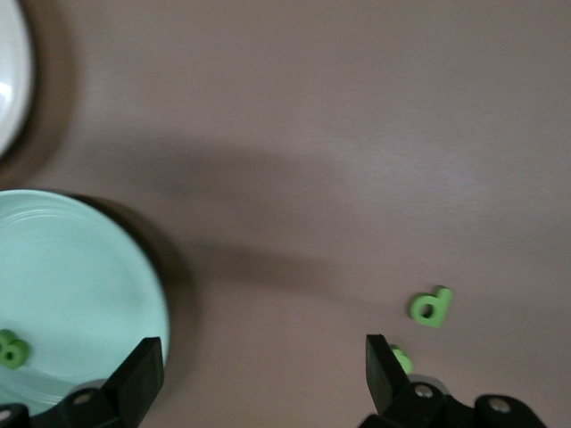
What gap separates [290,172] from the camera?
0.260m

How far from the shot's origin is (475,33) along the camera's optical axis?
24.2 cm

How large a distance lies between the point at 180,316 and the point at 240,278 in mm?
59

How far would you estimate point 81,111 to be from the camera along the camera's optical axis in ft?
0.849

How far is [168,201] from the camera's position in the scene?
0.266 meters

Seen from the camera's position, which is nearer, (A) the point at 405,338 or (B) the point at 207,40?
(B) the point at 207,40

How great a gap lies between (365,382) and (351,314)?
0.198ft

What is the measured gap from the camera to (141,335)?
27.2 centimetres

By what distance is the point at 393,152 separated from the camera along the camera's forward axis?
25.5 centimetres

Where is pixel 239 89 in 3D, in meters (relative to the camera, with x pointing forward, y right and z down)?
(0.253, -0.035, -0.093)

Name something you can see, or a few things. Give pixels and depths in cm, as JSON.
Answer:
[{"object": "green plate", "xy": [72, 294], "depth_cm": 27.3}, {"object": "green letter", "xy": [430, 307], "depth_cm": 26.8}]

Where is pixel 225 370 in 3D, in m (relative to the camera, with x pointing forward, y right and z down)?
(0.283, -0.051, 0.128)

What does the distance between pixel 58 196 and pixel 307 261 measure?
185mm

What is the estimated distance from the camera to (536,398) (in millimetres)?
276

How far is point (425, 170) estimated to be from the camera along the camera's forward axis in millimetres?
256

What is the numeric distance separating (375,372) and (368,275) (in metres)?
0.141
